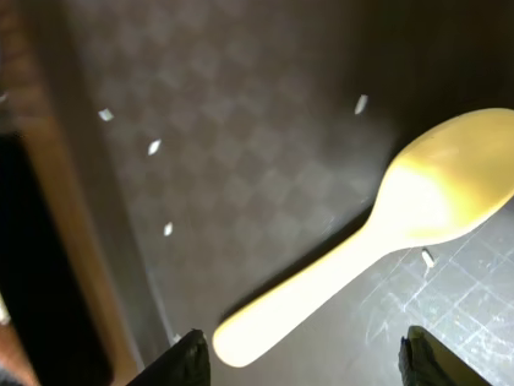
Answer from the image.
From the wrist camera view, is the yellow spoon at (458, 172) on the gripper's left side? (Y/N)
N
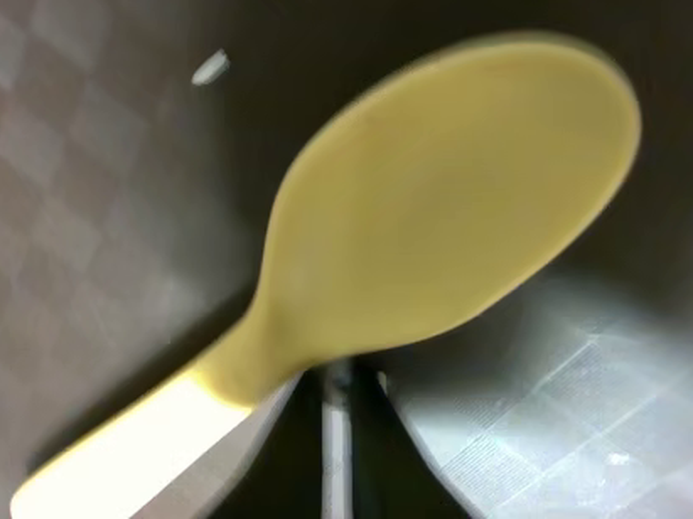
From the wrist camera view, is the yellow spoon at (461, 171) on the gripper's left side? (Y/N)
N
